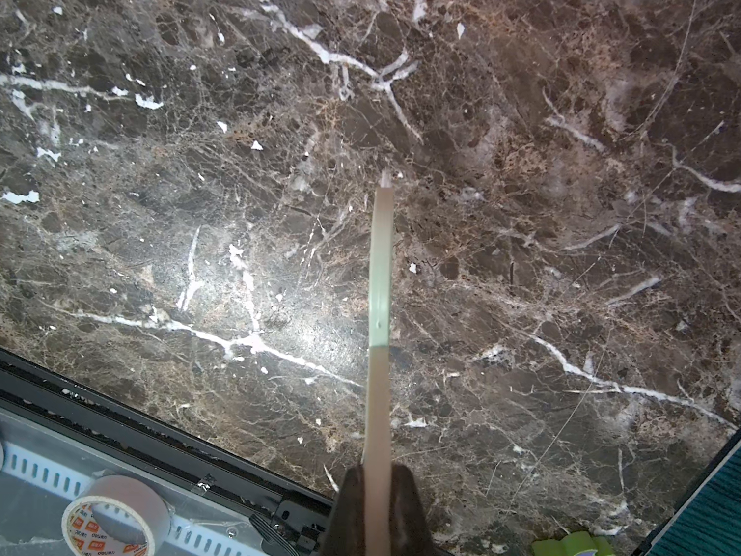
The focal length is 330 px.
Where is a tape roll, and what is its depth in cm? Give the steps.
Position in the image: (117, 499)
Edge pixels: (77, 498), (156, 551)
Span in the image = √((156 − 77)² + (551 − 498)²) = 95 px
True span ≈ 8.6 cm
Depth = focal length × true span ÷ span in the image = 330 × 8.6 ÷ 95 = 29.9 cm
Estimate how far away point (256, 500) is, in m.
0.33
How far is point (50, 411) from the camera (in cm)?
32.7
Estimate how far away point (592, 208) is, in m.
0.25
